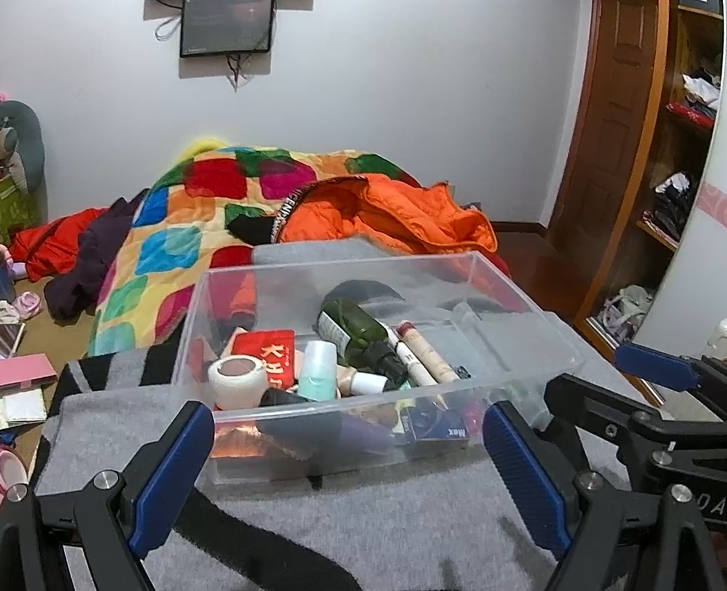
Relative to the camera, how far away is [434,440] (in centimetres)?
21.0

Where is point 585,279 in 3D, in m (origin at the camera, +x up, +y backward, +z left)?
(0.109, -1.915, -1.369)

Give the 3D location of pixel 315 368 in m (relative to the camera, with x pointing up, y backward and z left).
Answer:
(-0.048, -0.231, 0.031)

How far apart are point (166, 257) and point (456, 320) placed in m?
0.510

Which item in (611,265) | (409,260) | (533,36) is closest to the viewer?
(409,260)

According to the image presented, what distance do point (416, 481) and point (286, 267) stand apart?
191 millimetres

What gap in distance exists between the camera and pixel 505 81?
168.3cm

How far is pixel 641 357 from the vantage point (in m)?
0.163

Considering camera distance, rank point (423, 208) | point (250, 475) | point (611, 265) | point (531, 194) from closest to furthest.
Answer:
point (250, 475), point (423, 208), point (611, 265), point (531, 194)

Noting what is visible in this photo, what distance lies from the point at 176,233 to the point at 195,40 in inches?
43.53

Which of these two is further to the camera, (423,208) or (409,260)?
(423,208)

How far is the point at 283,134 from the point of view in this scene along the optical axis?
5.115 ft

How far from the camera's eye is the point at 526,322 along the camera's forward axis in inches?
10.40

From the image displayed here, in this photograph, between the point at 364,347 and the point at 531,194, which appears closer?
the point at 364,347

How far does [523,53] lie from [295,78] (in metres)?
1.326

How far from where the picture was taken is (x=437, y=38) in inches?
57.33

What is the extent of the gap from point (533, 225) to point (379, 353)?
250.7 centimetres

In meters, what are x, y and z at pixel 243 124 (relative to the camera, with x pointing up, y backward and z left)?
(0.796, -1.463, 0.548)

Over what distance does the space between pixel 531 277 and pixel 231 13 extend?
6.545 feet

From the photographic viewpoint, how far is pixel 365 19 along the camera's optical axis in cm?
131.6

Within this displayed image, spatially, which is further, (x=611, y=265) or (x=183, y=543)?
(x=611, y=265)

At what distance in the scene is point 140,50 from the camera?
1.065m

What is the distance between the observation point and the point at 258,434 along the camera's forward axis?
0.553 feet
